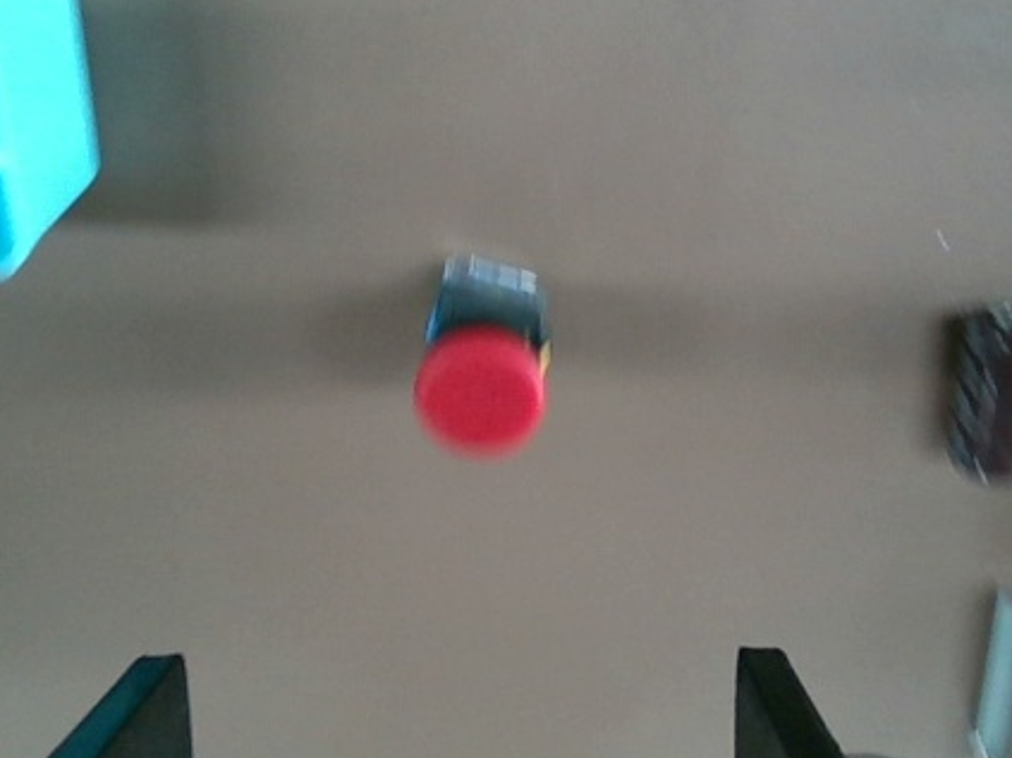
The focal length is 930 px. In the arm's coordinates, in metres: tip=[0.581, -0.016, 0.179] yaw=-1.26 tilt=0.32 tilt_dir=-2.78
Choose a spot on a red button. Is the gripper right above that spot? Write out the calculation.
Red button: pixel (479, 390)
Spot straight below the gripper: (483, 387)
Gap right in the image ≈ -0.002 m
Gap up in the image ≈ -0.002 m
Image right, in the arm's axes = (cos(yaw), sin(yaw)) = (cos(-1.26), sin(-1.26)) = (0.306, -0.952)
Image up, in the arm's axes = (-sin(yaw), cos(yaw)) = (0.952, 0.306)
Move = gap right * image right + gap up * image up = -0.002 * (0.306, -0.952) + (-0.002) * (0.952, 0.306) = (-0.003, 0.001) m
New position = tip + move = (0.581, -0.016) + (-0.003, 0.001) = (0.578, -0.015) m
Distance to move = sqrt((-0.003)^2 + 0.001^2) = 0.003 m
Lined up (within 0.02 m)? 0.003 < 0.02, so yes
